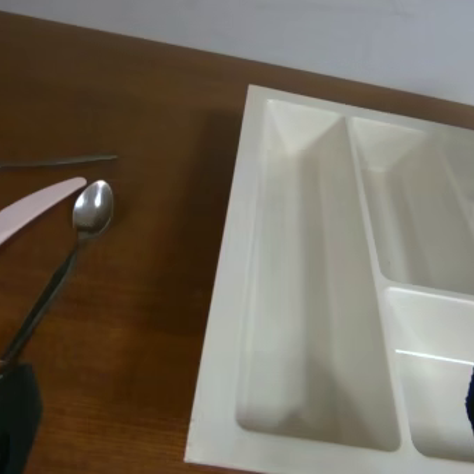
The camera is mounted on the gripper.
Q: Which half, bottom or top, does the thin metal handle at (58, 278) occupy after the frame is given a three-quarter turn anticlockwise?
A: Top
Q: Suppose the image is mirrored across its vertical midline. Is the thin metal handle then left or right of centre?
A: Right
